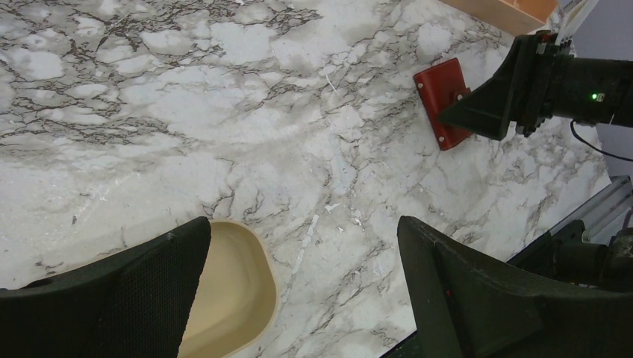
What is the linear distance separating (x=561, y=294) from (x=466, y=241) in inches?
16.04

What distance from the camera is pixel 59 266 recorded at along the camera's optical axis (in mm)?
232

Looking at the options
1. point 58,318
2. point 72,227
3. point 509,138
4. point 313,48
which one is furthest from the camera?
point 509,138

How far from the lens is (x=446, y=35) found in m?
0.448

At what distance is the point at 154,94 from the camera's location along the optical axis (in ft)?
0.889

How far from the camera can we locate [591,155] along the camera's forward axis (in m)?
0.613

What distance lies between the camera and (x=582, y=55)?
635mm

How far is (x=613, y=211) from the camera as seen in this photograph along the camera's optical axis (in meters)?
0.634

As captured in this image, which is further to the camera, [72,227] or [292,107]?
[292,107]

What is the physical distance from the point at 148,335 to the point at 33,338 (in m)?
0.040

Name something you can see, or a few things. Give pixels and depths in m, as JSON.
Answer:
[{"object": "card holder", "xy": [443, 98], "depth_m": 0.408}]

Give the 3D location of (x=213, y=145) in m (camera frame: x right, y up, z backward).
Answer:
(-0.096, 0.034, -0.290)

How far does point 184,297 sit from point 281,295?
0.200 meters

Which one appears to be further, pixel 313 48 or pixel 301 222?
pixel 313 48

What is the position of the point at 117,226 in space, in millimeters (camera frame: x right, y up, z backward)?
(-158, -34, -251)

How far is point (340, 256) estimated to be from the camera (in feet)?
1.119

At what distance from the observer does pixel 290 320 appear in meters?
0.310

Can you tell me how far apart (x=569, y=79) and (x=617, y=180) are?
529mm
